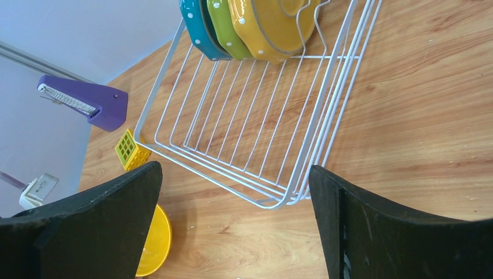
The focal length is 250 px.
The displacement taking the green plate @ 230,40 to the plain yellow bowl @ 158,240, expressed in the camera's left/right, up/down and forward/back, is 12.9 cm left, 30.5 cm down and 9.6 cm forward.
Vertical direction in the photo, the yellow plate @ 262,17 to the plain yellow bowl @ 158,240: down.
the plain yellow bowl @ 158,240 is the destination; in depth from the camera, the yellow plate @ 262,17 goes farther
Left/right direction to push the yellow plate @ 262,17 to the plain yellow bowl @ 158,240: left.
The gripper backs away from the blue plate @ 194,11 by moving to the right.
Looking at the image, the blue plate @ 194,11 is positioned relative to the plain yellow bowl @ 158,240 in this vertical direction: up.
